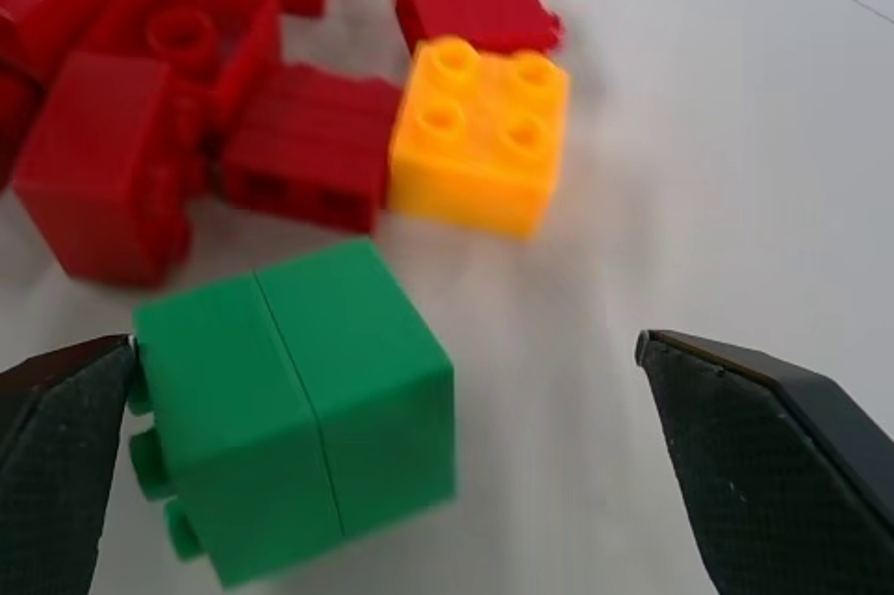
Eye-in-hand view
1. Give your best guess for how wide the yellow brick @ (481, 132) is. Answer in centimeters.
Around 3.3 centimeters, I'd say.
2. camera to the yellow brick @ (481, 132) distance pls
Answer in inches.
Approximately 5.7 inches.
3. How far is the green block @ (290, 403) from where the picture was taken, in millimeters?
Depth: 94 millimeters.
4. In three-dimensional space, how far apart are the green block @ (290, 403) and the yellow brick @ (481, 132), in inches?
It comes to 3.0 inches.
